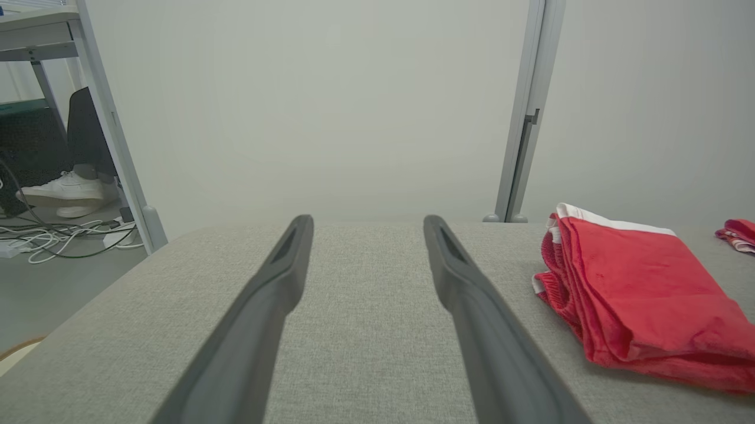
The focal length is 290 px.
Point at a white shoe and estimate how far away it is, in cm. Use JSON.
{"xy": [72, 190], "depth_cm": 133.4}
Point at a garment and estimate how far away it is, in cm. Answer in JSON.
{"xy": [651, 315], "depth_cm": 20.3}
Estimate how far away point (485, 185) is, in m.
0.73
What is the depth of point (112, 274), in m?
1.00
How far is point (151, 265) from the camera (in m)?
0.39
